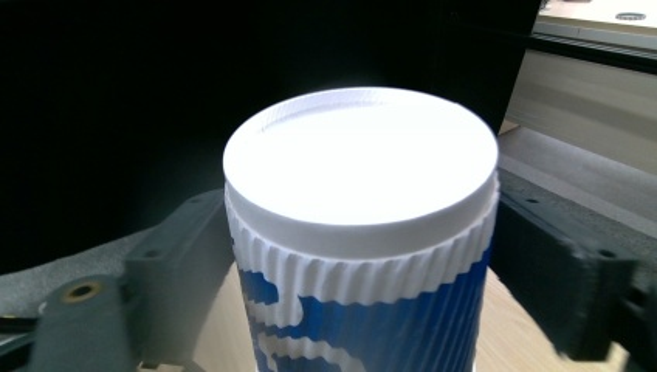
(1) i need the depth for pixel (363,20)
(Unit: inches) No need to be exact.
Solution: 46
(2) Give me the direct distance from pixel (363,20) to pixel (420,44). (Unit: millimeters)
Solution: 267
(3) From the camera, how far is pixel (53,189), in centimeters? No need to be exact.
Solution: 108
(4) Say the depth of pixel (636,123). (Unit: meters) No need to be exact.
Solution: 1.29
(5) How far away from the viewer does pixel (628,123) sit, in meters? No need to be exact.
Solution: 1.31
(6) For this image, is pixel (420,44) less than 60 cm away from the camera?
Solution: No
